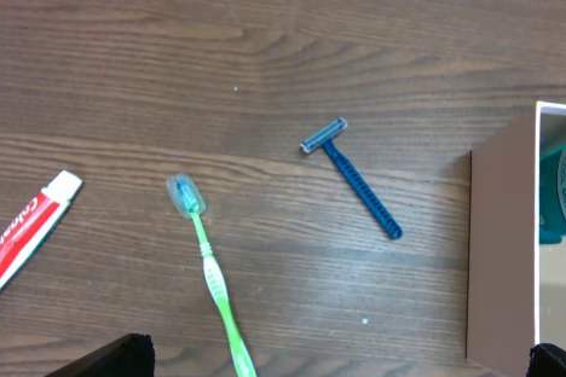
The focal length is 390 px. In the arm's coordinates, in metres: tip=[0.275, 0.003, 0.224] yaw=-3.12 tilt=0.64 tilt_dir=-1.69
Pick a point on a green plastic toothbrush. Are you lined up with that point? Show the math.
Green plastic toothbrush: pixel (219, 290)
Spot straight below the gripper: (307, 308)
Error right in the picture ~ -0.070 m
Error up in the picture ~ 0.015 m
Picture right, in the arm's axes = (cos(yaw), sin(yaw)) = (cos(-3.12), sin(-3.12)) = (-1.000, -0.022)
Picture up, in the arm's axes = (-sin(yaw), cos(yaw)) = (0.022, -1.000)
Move = error right * picture right + error up * picture up = -0.070 * (-1.000, -0.022) + 0.015 * (0.022, -1.000) = (0.070, -0.013) m
Target = tip + move = (0.275, 0.003) + (0.070, -0.013) = (0.345, -0.010) m
Length of the move = sqrt(0.070**2 + (-0.013)**2) = 0.071 m
Lined up (within 0.02 m)? 0.071 >= 0.02, so no
